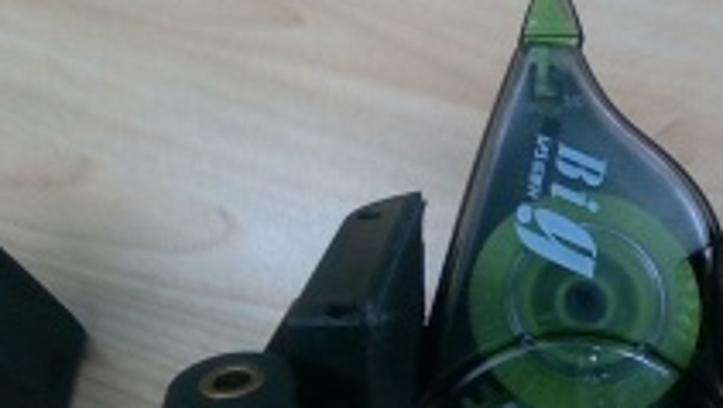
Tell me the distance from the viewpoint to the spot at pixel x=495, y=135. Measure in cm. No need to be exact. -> 9
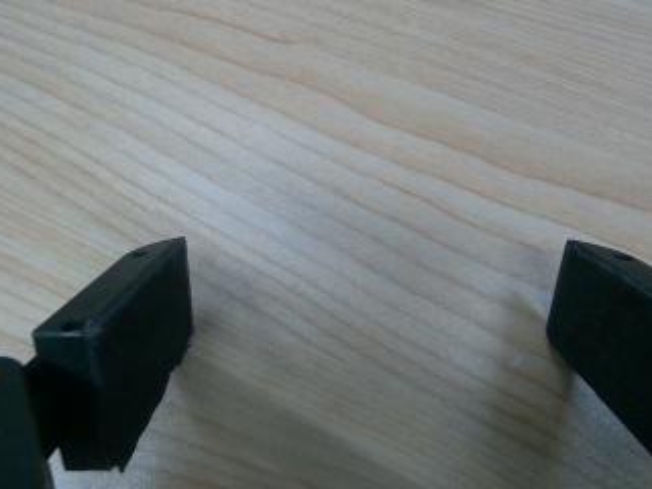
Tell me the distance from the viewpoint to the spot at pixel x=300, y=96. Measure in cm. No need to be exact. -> 13
